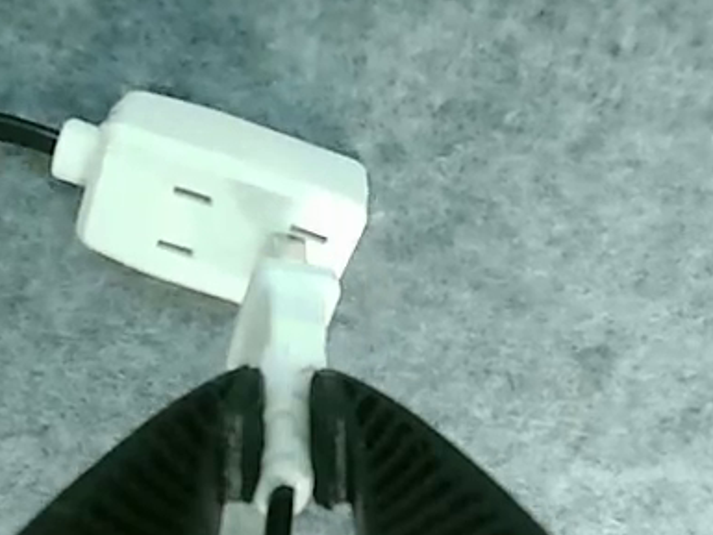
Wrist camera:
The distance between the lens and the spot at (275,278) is 14.0cm.
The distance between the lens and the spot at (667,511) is 20.7cm.
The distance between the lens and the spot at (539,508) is 20.7cm.
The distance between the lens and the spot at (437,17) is 14.6cm.
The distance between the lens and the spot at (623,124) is 15.6cm.
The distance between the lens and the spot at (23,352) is 18.2cm.
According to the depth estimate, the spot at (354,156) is 16.0cm from the camera.
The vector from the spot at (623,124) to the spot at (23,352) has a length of 13.3cm.
